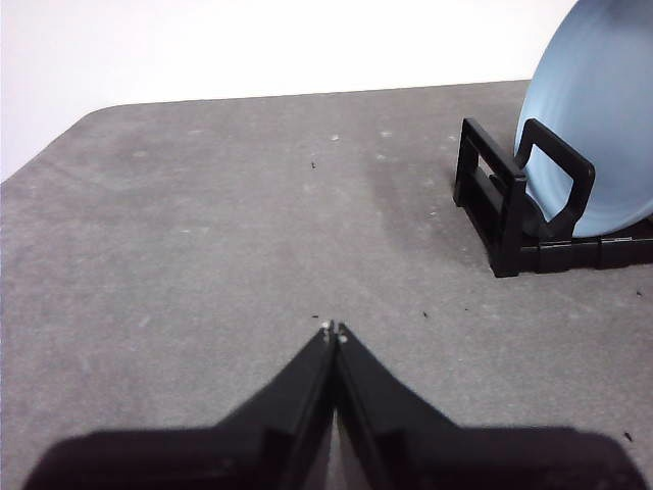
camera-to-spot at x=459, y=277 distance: 344 mm.
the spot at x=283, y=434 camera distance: 67 mm.
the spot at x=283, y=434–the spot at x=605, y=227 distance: 317 mm.
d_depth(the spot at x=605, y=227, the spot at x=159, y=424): 65 mm.
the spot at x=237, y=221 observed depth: 430 mm.
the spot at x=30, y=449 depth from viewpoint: 244 mm.
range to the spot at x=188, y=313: 326 mm.
